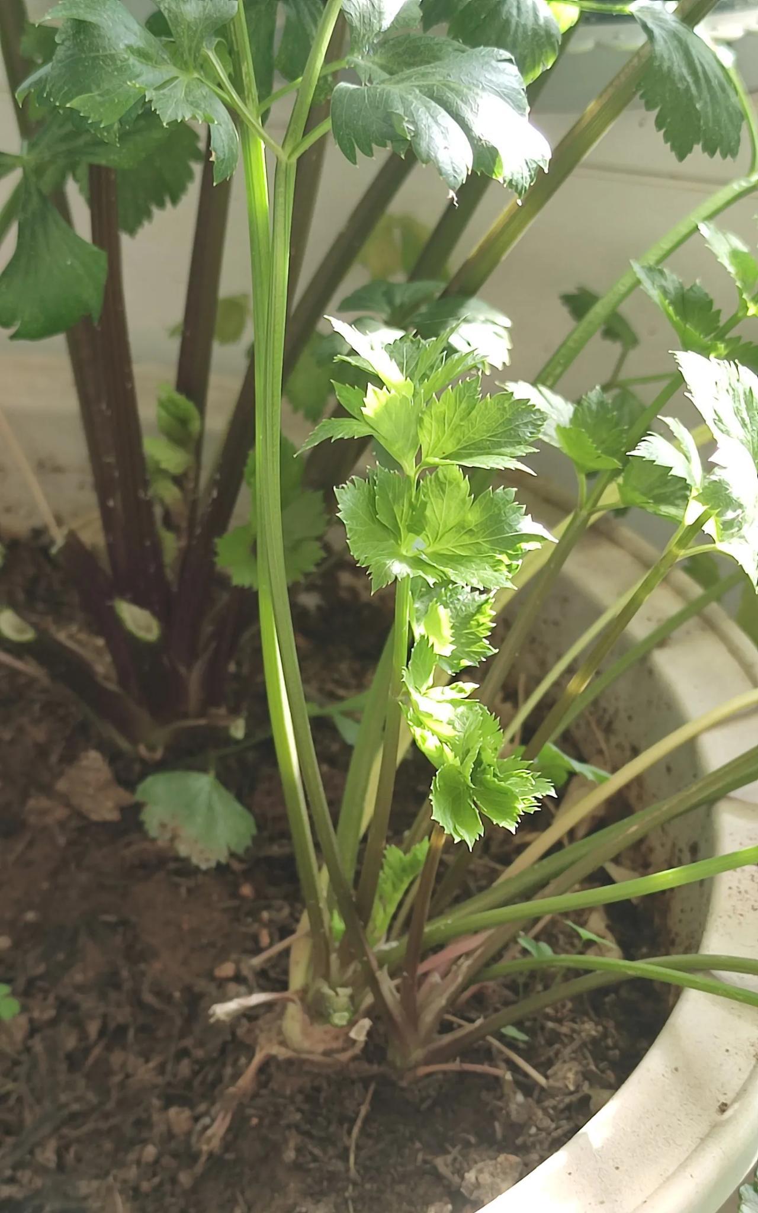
Out of the dark red celery stalk at (121, 427) and the plant leaf stem at (387, 754), which is closer in? -> the plant leaf stem
Now determine: the sunlit leaf at (440, 109) or the dried twig in soil at (455, 1070), which is farther from the camera? -> the dried twig in soil
What distance separates pixel (703, 169) from the camera? -> about 535 millimetres
How far back from the lens is the thin brown root at (233, 1104)? -> about 434 millimetres
distance camera pixel (20, 42) -> about 420 millimetres
Length of the straight line joining the plant leaf stem at (387, 754) and the dried twig in soil at (455, 1070)? -> about 131 millimetres
Find the depth of pixel (163, 183). -> about 461 millimetres
Please tell me the depth of pixel (289, 904) as seen from the camera. -> about 499 millimetres
